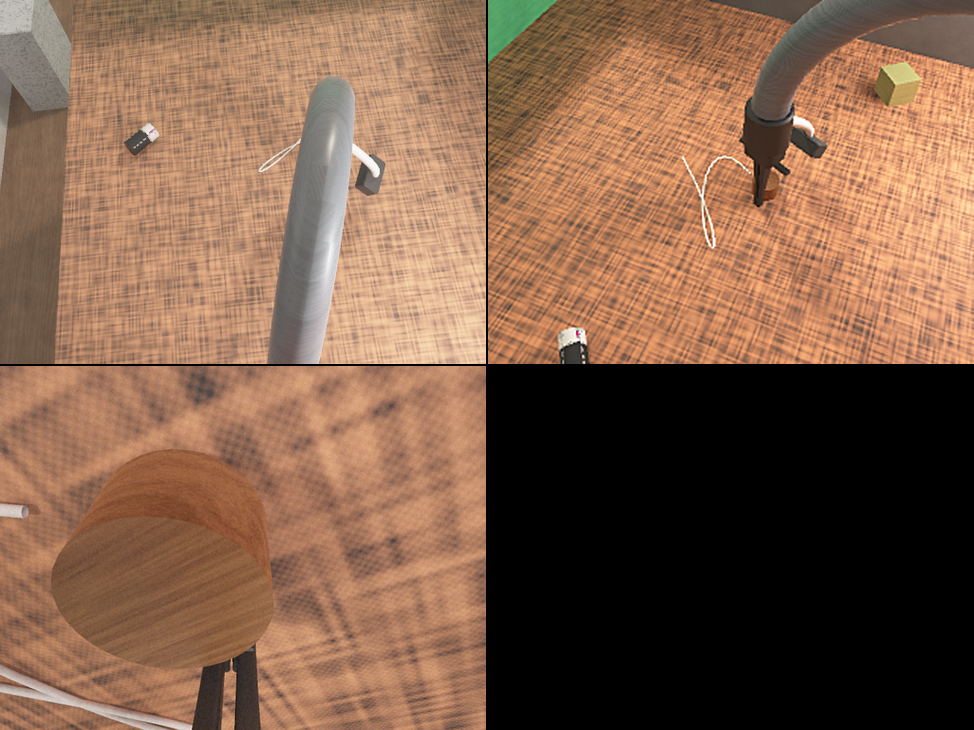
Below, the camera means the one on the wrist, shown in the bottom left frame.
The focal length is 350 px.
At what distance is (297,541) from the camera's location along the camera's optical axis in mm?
91

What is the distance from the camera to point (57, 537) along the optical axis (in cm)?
9.1

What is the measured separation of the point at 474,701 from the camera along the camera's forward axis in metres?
0.141

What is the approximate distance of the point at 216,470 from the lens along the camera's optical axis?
7.2 cm

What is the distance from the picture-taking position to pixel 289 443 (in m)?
0.075

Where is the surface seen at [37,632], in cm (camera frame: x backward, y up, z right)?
(-11.5, -2.8, -6.8)

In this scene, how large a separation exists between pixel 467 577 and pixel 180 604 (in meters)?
0.082

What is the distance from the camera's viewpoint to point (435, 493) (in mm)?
82

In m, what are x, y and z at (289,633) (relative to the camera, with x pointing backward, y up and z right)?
(-0.115, -0.029, 0.016)

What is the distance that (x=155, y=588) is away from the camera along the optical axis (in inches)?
2.54

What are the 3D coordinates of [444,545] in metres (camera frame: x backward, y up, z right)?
(-0.092, 0.001, 0.053)

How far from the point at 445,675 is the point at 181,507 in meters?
0.125

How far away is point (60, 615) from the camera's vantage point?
0.361 ft

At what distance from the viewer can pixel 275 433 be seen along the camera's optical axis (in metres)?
0.073
